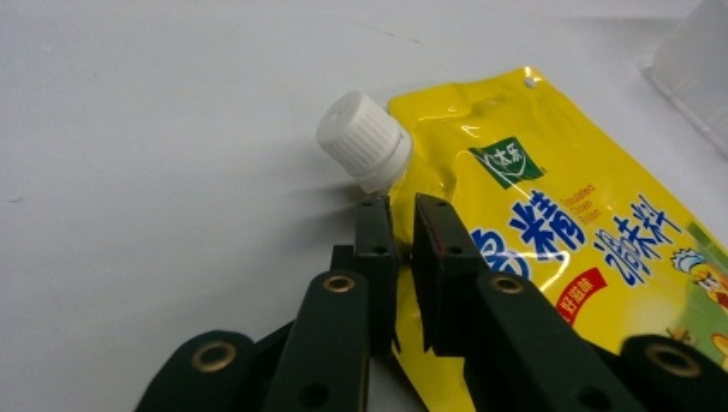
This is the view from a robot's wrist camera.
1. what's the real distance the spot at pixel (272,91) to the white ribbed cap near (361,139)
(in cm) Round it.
7 cm
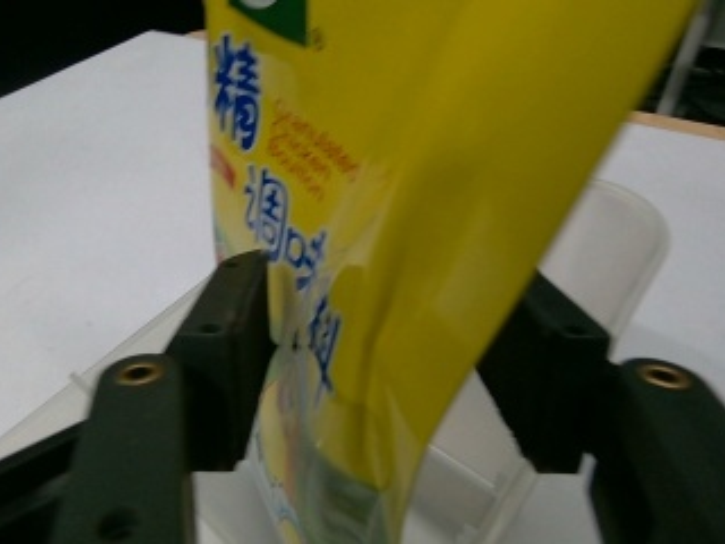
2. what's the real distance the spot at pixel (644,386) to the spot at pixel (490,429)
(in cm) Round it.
14 cm
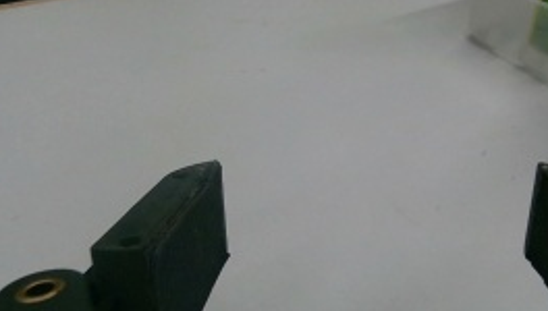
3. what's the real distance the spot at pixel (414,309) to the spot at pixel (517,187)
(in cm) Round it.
10 cm
